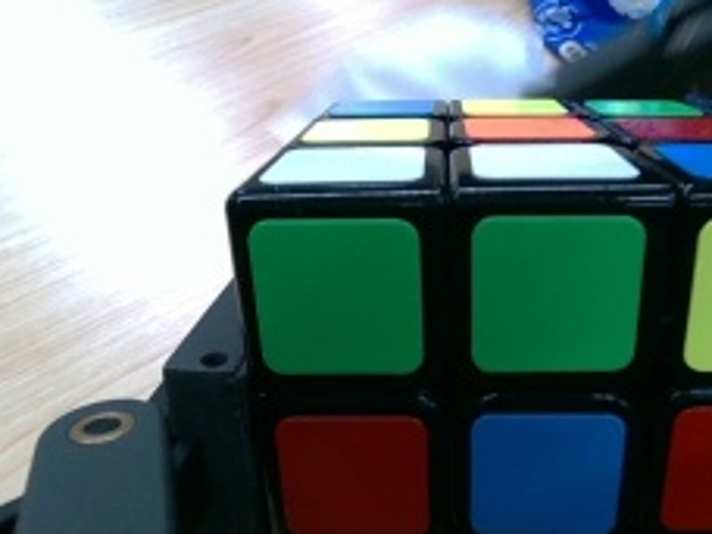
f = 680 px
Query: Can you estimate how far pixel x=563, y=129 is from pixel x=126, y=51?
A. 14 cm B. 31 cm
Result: B
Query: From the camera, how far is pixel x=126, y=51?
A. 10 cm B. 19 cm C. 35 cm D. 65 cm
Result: C
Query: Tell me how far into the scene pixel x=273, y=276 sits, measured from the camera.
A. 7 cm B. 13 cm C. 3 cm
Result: A
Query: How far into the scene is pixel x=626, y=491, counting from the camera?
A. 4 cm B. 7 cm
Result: B
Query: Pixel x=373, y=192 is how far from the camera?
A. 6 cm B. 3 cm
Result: A
